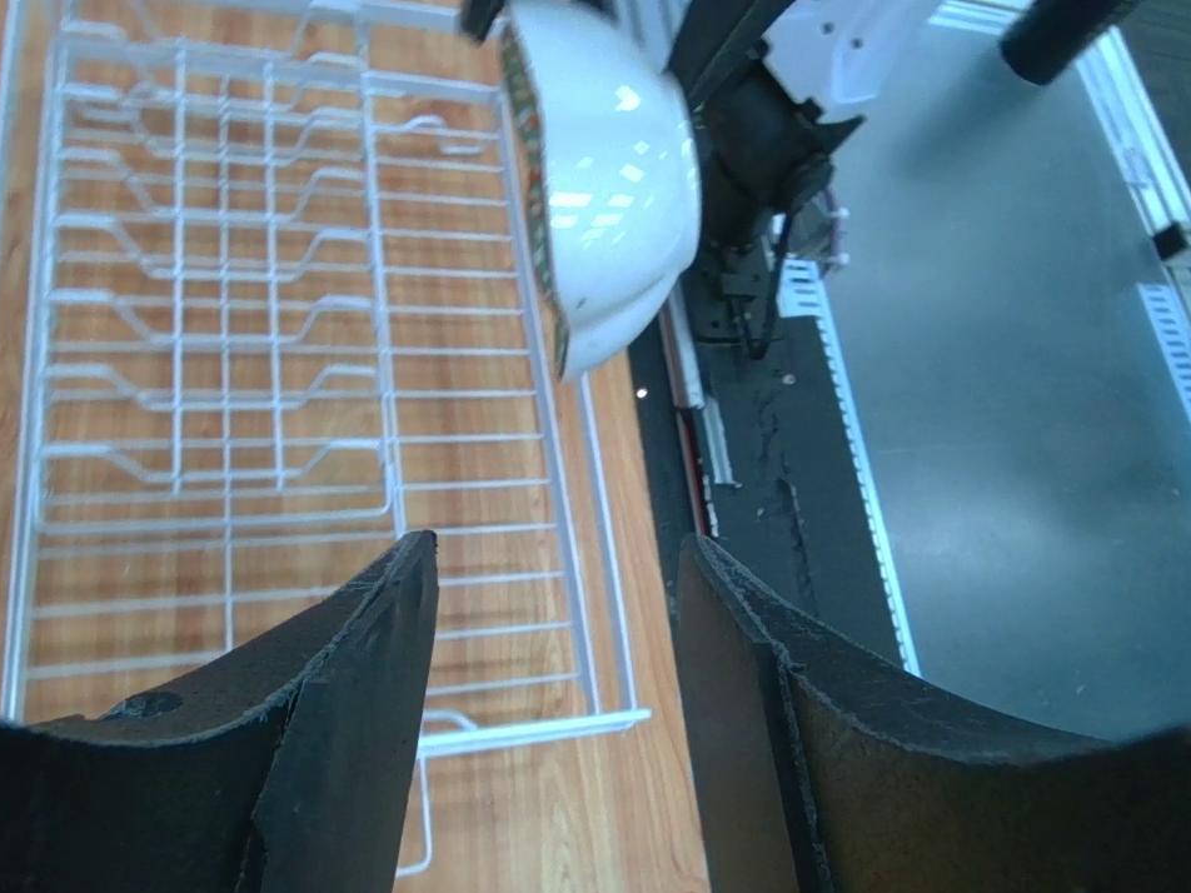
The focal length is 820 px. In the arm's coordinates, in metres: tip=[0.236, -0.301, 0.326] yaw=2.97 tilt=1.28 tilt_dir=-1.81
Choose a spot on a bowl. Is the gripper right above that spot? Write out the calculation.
Bowl: pixel (606, 179)
Where the gripper would land: (421, 717)
Error right in the picture ≈ 0.009 m
Error up in the picture ≈ 0.088 m
Picture right, in the arm's axes = (cos(yaw), sin(yaw)) = (cos(2.97), sin(2.97)) = (-0.985, 0.171)
Picture up, in the arm's axes = (-sin(yaw), cos(yaw)) = (-0.171, -0.985)
Move = error right · picture right + error up · picture up = 0.009 · (-0.985, 0.171) + 0.088 · (-0.171, -0.985) = (-0.024, -0.085) m
Target = tip + move = (0.236, -0.301) + (-0.024, -0.085) = (0.212, -0.386) m
Length of the move = √((-0.024)² + (-0.085)²) = 0.088 m
Lined up (within 0.02 m)? 0.088 ≥ 0.02, so no
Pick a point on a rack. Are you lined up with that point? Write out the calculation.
Rack: pixel (220, 375)
Where the gripper would land: (421, 717)
Error right in the picture ≈ -0.129 m
Error up in the picture ≈ 0.182 m
Picture right, in the arm's axes = (cos(yaw), sin(yaw)) = (cos(2.97), sin(2.97)) = (-0.985, 0.171)
Picture up, in the arm's axes = (-sin(yaw), cos(yaw)) = (-0.171, -0.985)
Move = error right · picture right + error up · picture up = -0.129 · (-0.985, 0.171) + 0.182 · (-0.171, -0.985) = (0.096, -0.201) m
Target = tip + move = (0.236, -0.301) + (0.096, -0.201) = (0.332, -0.502) m
Length of the move = √(0.096² + (-0.201)²) = 0.223 m
Lined up (within 0.02 m)? 0.223 ≥ 0.02, so no
